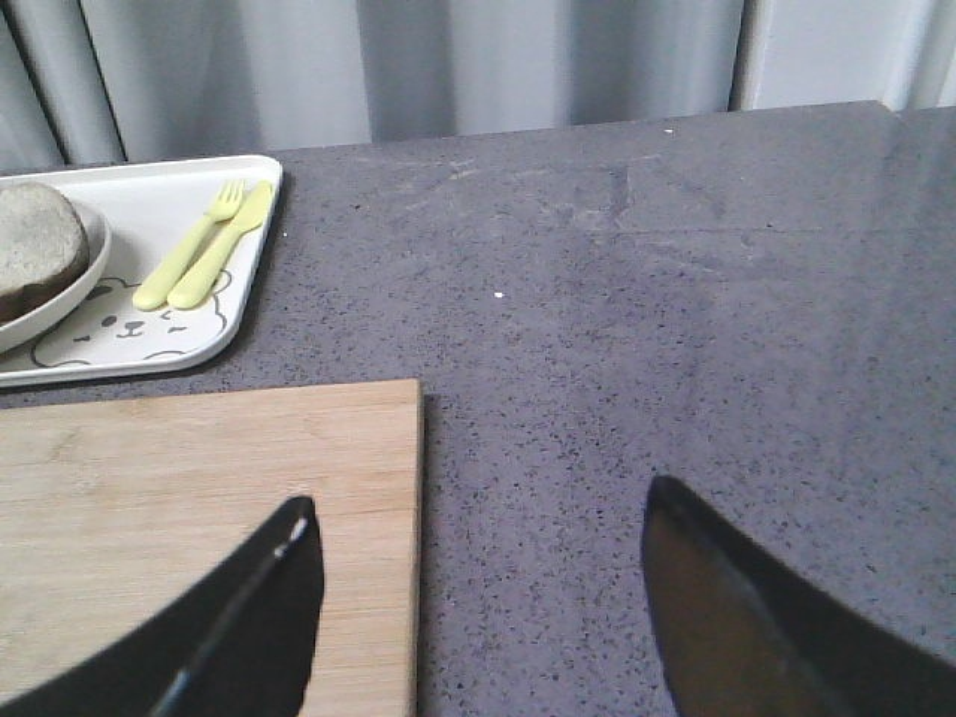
1. how far r the fingers from the bread
a) 43.4 centimetres
b) 22.6 centimetres
a
